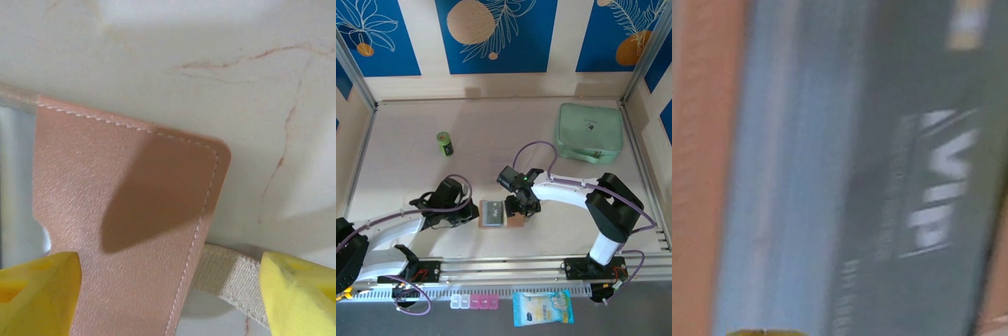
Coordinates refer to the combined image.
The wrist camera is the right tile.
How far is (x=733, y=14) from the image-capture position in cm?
10.0

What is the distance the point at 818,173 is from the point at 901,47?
0.03m

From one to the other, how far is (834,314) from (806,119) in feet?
0.13

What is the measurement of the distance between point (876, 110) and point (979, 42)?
0.093 feet

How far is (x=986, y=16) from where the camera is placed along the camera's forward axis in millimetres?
135

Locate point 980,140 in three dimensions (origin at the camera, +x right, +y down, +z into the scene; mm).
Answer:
(29, -6, 148)

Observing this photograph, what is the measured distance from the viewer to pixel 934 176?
0.462 ft

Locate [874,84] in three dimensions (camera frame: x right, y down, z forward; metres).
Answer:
(0.006, -0.015, 0.120)

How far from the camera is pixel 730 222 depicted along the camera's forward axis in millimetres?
112

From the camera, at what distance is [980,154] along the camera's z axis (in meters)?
0.15

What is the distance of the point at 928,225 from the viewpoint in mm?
144

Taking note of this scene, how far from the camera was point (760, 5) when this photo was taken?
101 mm

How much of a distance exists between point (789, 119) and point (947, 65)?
38mm

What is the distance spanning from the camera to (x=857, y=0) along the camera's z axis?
0.11 meters

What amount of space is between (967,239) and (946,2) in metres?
0.06

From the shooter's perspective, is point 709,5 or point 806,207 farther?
point 806,207

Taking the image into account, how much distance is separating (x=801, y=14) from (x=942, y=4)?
32 mm

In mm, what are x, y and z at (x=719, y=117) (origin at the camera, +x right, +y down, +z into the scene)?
(-19, -8, 105)

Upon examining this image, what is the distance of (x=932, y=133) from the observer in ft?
0.45
